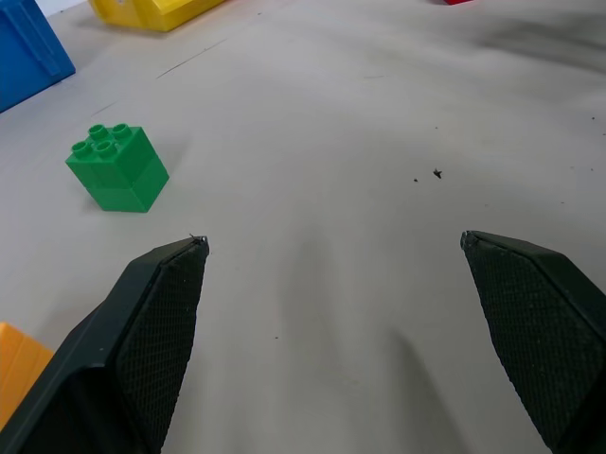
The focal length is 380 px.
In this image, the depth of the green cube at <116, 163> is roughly 19 centimetres.
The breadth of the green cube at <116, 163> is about 4 centimetres.
